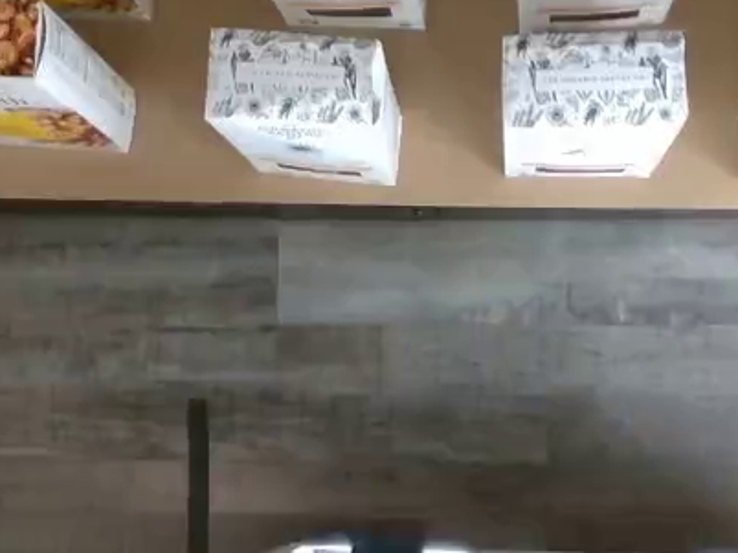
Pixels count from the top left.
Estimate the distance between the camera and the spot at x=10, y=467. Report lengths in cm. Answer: 103.9
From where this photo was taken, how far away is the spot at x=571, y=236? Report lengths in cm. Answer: 99.8
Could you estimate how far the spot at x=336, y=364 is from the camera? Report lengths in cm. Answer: 101.1
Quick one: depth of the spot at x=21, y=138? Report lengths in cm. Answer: 95.8
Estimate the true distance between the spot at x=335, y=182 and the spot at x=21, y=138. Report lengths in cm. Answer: 27.0
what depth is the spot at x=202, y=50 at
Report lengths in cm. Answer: 99.1
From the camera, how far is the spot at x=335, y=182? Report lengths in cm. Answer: 95.8
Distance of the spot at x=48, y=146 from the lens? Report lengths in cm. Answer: 98.0
